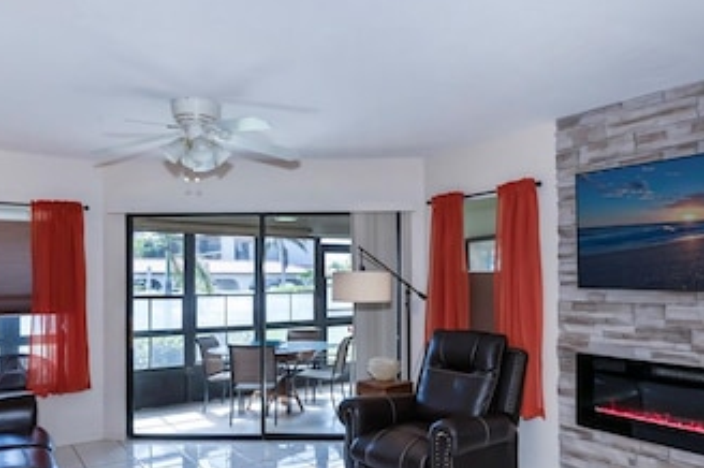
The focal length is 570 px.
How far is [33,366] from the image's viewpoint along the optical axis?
4767mm

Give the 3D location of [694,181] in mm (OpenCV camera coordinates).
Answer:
(1914, -280, 3121)

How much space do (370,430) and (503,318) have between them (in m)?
1.29

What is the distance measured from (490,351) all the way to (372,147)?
6.33ft

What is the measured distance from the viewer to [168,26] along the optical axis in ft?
8.58

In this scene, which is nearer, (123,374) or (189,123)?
(189,123)

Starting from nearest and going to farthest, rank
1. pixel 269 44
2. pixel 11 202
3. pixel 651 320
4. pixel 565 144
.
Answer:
pixel 269 44 < pixel 651 320 < pixel 565 144 < pixel 11 202

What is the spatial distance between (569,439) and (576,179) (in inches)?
69.0

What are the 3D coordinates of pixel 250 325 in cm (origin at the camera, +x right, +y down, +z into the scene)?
(-97, 90, 548)

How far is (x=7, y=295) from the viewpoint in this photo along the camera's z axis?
485cm

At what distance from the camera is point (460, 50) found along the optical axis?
112 inches

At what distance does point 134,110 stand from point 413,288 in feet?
8.66

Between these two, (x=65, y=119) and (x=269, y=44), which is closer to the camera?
(x=269, y=44)

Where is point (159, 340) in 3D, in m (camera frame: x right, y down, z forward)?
(-1.89, 1.08, 5.68)

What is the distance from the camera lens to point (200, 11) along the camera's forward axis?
2474 mm

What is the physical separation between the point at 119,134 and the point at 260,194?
1310 millimetres

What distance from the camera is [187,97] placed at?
342cm

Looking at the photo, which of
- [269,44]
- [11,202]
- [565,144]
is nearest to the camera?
[269,44]

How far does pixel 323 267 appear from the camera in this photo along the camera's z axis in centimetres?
551

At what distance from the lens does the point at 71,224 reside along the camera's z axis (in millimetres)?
4992

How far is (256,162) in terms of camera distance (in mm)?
5195

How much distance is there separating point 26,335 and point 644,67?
16.3 ft

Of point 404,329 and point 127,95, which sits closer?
point 127,95
